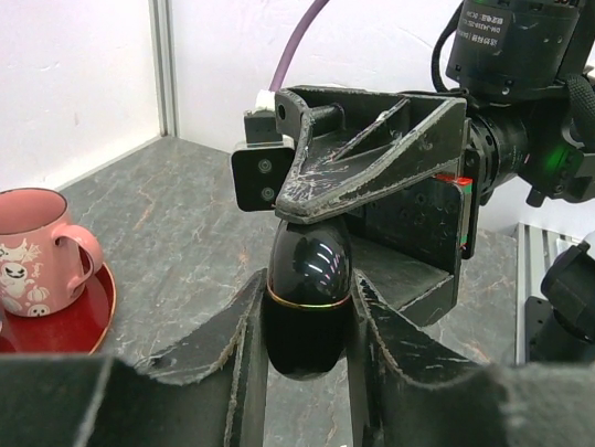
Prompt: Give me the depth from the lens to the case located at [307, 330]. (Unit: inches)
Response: Depth: 4.5 inches.

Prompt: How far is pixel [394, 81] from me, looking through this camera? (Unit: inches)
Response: Roughly 27.8 inches.

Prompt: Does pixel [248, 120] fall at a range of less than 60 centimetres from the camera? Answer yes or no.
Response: yes

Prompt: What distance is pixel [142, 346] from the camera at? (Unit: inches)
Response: I'd say 18.5 inches.

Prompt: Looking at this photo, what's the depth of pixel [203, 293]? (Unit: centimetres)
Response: Maybe 54.2 centimetres.

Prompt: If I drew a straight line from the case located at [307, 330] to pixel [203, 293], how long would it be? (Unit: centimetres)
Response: It comes to 44.7 centimetres.

